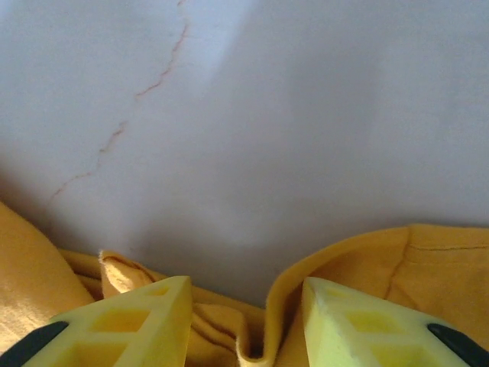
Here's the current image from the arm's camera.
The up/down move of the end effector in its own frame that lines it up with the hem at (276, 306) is 6mm down.
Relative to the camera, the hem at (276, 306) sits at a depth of 96mm.
